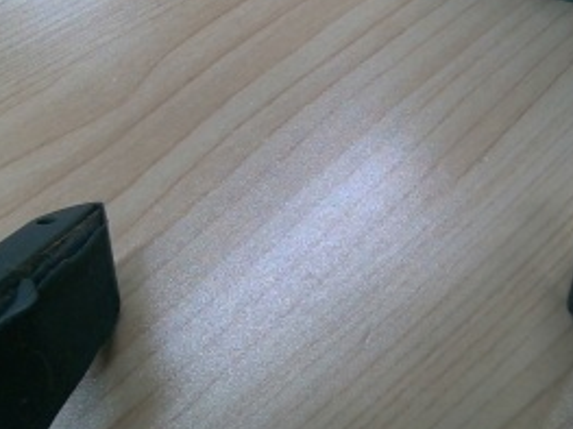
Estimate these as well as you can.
The distance between the lens and pixel (x=201, y=264) is 101 mm.
The depth of pixel (x=471, y=406) is 87 mm.
In the comparison between pixel (x=545, y=417) and pixel (x=471, y=70), the closer to the camera is pixel (x=545, y=417).
In camera coordinates, pixel (x=162, y=205) has a depth of 107 mm.
The z-distance from the camera to pixel (x=449, y=380) is 89 mm.
By my estimate, pixel (x=491, y=279) is 97 mm from the camera.
Taking depth into account, pixel (x=471, y=406) and pixel (x=449, y=380) are 6 mm apart.
